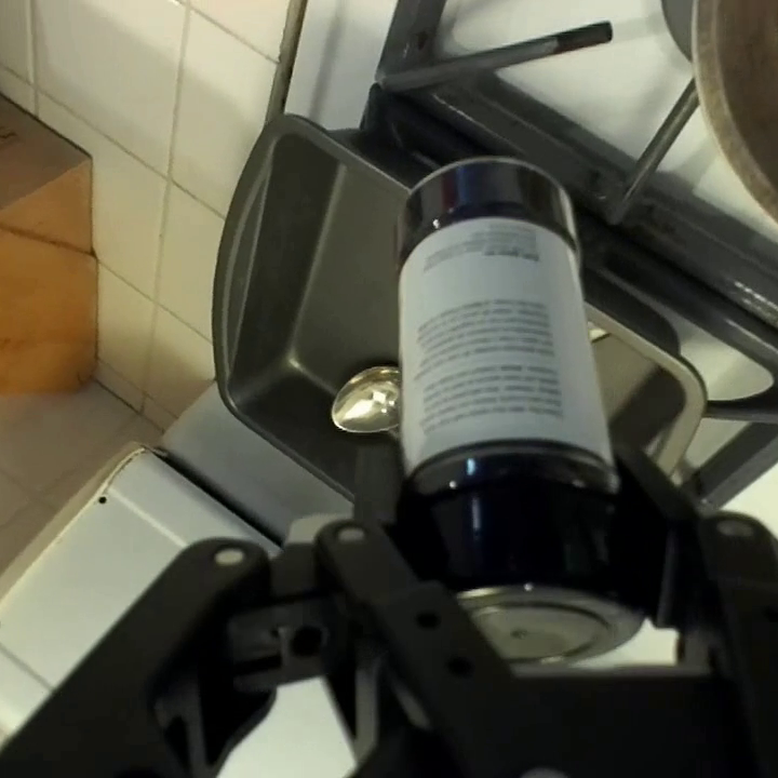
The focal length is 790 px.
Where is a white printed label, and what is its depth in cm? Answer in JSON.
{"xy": [500, 385], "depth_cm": 14.5}
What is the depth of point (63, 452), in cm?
64.5
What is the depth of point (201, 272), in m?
0.532
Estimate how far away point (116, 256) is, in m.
0.574
